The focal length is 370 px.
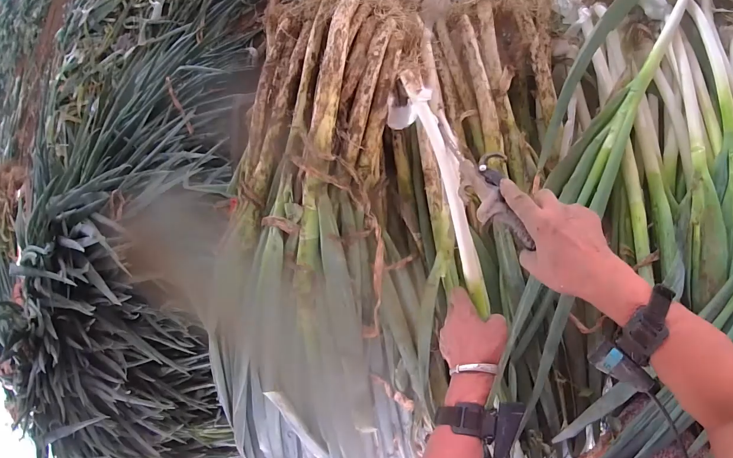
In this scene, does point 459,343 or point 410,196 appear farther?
point 410,196

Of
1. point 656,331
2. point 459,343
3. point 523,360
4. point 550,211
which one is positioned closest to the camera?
point 656,331

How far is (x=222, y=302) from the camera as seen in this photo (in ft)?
1.75

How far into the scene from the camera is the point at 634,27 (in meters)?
0.43

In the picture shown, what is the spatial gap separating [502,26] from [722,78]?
36.8 cm

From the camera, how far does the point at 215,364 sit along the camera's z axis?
53.1 centimetres

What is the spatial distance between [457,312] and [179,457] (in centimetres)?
89.8

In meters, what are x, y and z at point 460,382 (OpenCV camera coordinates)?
(0.100, 0.168, 0.366)

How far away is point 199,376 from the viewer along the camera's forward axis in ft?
3.05

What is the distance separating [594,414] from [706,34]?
645mm

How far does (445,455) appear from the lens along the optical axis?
0.31 m

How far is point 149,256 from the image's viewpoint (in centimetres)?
81.9

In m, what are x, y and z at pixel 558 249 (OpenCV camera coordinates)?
(0.172, 0.016, 0.296)

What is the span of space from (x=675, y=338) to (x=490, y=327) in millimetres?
219

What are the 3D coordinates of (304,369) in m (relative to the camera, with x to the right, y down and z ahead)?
(-0.096, 0.196, 0.495)

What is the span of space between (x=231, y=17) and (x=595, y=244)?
1337 mm

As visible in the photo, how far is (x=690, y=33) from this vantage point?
0.37 m

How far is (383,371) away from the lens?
0.55 metres

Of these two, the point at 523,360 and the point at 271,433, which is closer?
the point at 523,360

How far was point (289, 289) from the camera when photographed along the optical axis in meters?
0.49

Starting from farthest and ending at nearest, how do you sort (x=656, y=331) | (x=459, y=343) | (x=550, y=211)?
(x=459, y=343), (x=550, y=211), (x=656, y=331)

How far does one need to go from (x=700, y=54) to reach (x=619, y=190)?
0.30m

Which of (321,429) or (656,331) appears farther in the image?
(321,429)
